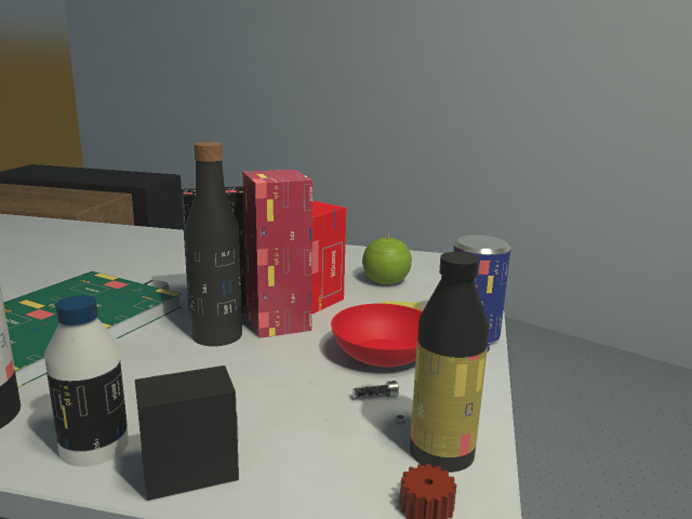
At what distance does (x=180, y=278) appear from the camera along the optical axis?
0.91 m

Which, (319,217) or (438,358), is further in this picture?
(319,217)

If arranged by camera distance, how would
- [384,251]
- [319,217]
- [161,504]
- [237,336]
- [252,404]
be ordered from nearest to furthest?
[161,504]
[252,404]
[237,336]
[319,217]
[384,251]

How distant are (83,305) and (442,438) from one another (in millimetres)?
306

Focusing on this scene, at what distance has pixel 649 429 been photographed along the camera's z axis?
7.067 feet

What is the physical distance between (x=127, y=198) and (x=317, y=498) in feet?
6.05

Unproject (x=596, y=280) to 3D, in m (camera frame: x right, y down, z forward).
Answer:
(1.154, 0.097, 2.747)

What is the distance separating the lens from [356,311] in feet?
2.37

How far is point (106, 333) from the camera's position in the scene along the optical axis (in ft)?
1.59

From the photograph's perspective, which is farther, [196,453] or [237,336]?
[237,336]

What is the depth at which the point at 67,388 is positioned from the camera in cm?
46.7

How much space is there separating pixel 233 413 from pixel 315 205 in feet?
1.30

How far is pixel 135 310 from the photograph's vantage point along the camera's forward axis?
73.9 centimetres

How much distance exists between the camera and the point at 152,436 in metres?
0.44

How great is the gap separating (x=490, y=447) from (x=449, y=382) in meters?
0.10

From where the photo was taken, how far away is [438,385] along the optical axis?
472 millimetres

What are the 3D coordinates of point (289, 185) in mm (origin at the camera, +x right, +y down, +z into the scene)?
(-64, -84, 674)

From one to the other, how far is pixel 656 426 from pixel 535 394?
43.3cm

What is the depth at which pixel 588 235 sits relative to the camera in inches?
106.98

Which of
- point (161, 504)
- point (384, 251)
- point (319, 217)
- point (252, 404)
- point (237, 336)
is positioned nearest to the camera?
point (161, 504)

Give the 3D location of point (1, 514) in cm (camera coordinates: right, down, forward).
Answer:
(-27.3, 20.2, 47.2)

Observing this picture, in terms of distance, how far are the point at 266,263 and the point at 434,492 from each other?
0.34 meters
